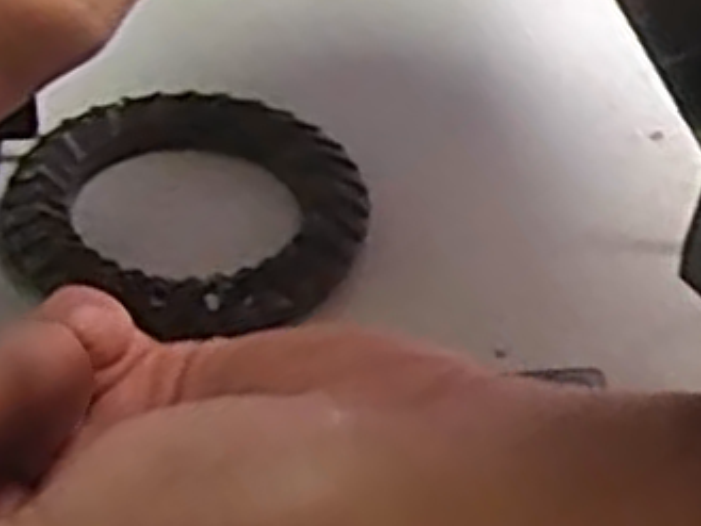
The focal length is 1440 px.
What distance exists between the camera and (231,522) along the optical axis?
230 mm

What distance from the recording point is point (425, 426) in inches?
9.57

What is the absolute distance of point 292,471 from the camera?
0.235 metres

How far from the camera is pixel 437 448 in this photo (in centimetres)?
23.8
